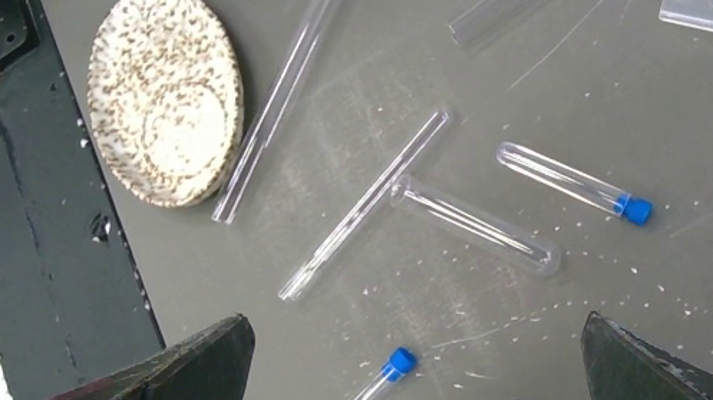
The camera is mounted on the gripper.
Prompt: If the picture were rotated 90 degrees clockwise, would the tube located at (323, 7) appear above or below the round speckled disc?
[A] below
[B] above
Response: A

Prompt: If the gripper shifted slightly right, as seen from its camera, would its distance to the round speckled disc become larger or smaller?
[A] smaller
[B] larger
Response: B

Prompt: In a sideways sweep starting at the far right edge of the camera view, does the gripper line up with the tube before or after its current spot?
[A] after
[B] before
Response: A

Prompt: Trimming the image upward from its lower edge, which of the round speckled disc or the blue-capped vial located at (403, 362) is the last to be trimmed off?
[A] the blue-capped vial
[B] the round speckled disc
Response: B

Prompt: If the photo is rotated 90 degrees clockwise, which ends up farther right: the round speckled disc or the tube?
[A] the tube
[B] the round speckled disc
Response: A

